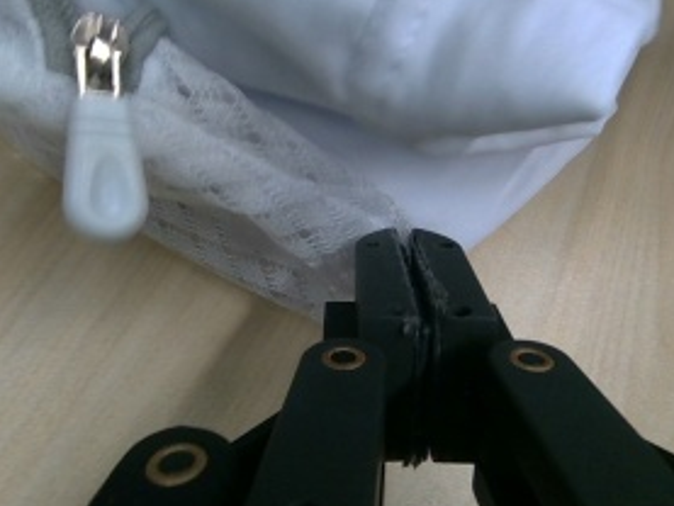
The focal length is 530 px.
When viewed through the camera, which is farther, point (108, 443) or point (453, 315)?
point (108, 443)

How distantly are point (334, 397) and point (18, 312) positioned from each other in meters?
0.086

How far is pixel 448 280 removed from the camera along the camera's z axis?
0.279ft

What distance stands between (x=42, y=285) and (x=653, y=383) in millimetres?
147

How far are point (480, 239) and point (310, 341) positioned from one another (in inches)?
1.99

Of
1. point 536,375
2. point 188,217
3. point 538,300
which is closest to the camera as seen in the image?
point 536,375

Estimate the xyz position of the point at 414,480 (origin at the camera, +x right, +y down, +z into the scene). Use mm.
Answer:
(17, 49, 114)

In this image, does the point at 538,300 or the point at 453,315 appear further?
the point at 538,300

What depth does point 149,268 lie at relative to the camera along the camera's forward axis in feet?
0.399

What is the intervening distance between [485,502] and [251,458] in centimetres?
3.4

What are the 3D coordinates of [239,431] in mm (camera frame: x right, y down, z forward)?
(-20, 38, 113)

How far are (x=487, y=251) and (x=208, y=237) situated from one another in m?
0.068

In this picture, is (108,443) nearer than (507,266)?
Yes

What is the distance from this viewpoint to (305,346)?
0.115 metres

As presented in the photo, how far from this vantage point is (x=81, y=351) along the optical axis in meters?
0.114

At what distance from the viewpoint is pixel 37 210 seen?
0.401 ft

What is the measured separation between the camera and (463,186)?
0.425ft

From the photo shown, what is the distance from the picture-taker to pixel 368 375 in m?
0.064

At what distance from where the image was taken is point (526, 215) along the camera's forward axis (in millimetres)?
141

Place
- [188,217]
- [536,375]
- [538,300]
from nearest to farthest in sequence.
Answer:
[536,375] < [188,217] < [538,300]

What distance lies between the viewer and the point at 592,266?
0.140m

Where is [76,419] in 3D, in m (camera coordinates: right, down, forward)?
(-0.052, 0.034, 0.109)

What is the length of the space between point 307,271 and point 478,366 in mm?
41
